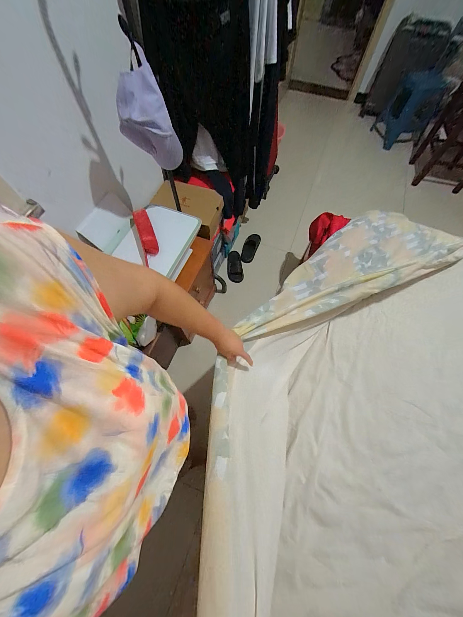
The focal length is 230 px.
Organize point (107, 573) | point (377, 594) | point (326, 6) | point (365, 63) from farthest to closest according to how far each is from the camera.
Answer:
1. point (365, 63)
2. point (326, 6)
3. point (377, 594)
4. point (107, 573)

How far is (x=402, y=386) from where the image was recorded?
81.9 centimetres

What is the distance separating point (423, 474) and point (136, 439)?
3.063 ft

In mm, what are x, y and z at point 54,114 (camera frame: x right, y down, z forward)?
(-551, -603, 699)

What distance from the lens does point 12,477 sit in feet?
0.549

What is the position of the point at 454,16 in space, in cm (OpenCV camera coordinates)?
(150.5, -196.9, 151.7)

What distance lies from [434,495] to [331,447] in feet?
1.042

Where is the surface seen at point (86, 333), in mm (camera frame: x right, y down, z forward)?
(-142, 25, 220)

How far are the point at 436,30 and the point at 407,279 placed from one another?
1889mm

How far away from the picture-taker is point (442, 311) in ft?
3.049

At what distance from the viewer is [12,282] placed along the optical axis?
0.171 meters

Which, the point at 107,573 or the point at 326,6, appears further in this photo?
the point at 326,6

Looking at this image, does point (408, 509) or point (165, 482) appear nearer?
point (165, 482)

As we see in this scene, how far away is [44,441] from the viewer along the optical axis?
0.611 feet

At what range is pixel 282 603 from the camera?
59.5 centimetres

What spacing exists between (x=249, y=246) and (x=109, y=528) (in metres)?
1.602

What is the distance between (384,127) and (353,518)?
2.737m

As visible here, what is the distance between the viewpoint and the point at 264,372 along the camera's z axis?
72.9cm

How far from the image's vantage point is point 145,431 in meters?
0.268

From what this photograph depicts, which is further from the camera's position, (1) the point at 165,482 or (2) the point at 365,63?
(2) the point at 365,63

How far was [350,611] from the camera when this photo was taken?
1.955 ft

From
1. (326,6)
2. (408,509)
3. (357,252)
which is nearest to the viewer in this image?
(408,509)

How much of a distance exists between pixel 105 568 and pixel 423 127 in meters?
2.846
